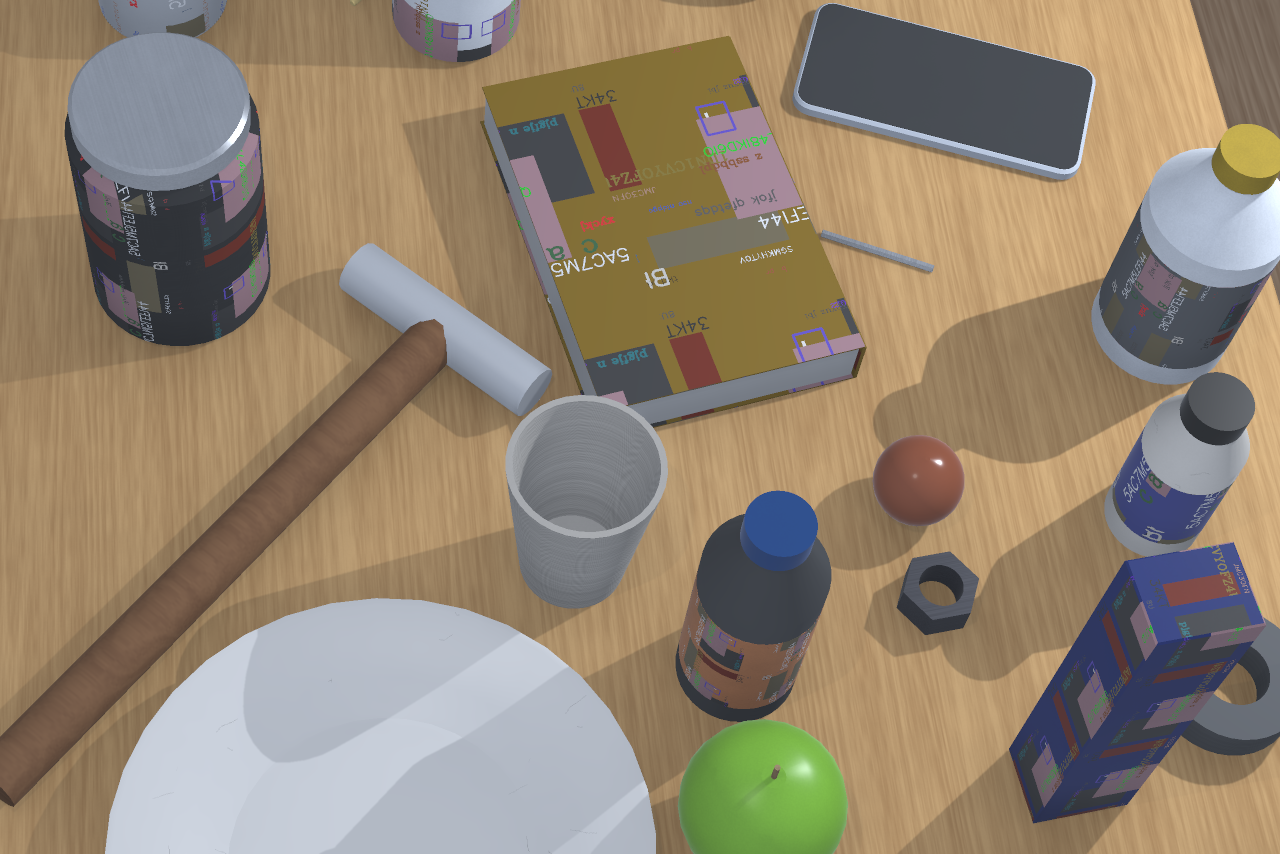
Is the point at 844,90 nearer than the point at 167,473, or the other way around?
the point at 167,473

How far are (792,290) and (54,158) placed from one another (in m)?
0.373

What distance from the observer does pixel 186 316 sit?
1090 millimetres

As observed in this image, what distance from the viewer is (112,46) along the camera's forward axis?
1.027 metres

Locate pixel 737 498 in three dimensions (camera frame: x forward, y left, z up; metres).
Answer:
(1.106, -0.046, -0.034)

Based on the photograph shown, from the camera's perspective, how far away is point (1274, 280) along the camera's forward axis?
2199 millimetres

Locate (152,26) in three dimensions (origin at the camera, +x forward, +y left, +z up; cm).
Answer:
(118.8, 24.8, 20.3)

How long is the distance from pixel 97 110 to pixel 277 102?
19.4cm

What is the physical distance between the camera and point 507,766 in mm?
1024

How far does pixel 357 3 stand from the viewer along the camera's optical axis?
4.026 ft

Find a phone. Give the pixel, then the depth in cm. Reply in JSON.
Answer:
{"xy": [945, 91], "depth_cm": 122.9}

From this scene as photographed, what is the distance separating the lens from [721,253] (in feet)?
3.737

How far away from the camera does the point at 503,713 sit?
1.031 meters

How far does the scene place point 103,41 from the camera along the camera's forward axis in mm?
1204

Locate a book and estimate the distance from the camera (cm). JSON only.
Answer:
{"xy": [669, 233], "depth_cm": 114.2}

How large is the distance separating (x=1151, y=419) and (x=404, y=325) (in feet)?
1.154

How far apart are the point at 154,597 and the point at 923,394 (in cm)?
38.2

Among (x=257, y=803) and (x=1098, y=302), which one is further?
(x=1098, y=302)

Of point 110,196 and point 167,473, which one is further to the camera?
point 167,473
